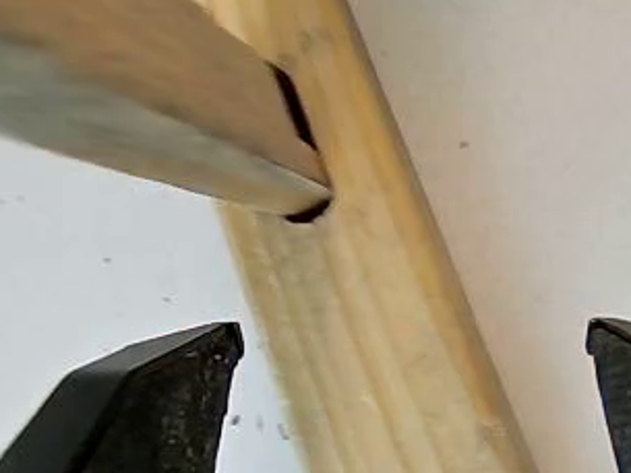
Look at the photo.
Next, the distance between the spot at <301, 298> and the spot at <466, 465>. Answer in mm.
42
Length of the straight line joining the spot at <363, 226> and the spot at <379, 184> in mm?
8
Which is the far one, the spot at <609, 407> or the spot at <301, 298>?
spot at <301, 298>
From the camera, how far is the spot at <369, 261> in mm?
112
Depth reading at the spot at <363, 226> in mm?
114
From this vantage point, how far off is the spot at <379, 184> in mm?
114
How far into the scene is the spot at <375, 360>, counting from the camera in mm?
109
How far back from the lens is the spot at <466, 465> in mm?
98
